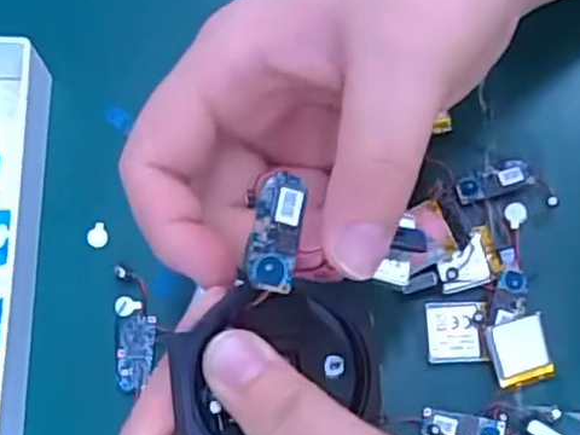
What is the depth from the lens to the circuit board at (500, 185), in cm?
27.5
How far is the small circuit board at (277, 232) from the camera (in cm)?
17.5
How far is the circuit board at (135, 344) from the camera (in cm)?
26.5
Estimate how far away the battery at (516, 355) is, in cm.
25.8
